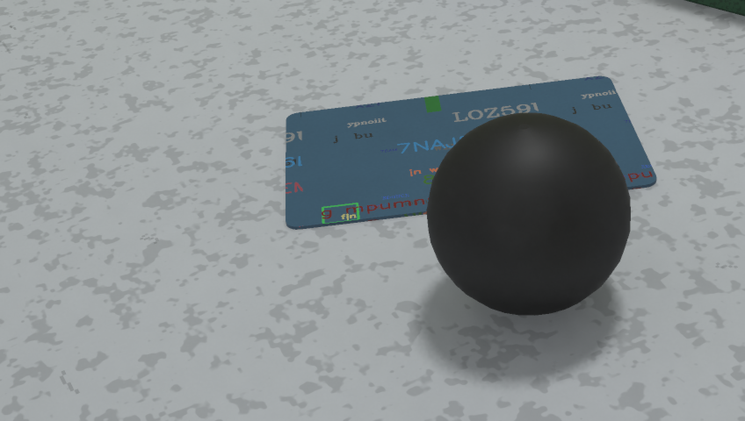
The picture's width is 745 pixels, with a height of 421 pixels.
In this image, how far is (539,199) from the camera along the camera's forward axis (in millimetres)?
225

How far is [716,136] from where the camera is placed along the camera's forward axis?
0.978ft

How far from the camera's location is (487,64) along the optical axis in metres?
0.342

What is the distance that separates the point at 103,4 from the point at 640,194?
0.669ft

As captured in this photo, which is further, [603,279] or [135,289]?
[135,289]

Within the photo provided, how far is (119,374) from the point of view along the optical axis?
0.248 metres

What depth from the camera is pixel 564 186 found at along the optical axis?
0.740 ft

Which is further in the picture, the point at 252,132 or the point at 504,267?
the point at 252,132

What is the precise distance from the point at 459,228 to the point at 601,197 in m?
0.027

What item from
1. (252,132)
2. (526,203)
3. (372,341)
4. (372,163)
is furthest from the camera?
(252,132)

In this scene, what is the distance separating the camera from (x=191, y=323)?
26.0cm

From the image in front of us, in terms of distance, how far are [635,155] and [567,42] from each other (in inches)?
2.53

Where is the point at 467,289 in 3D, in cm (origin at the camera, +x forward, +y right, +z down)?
(23.9, 1.8, 1.5)

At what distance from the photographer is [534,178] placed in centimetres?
22.6

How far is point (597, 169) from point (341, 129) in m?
0.103

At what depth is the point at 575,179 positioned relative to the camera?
0.743 feet

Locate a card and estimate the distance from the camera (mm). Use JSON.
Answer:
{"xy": [415, 136], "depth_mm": 312}

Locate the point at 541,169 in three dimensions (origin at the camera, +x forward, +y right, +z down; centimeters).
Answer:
(22.6, 3.1, -0.7)
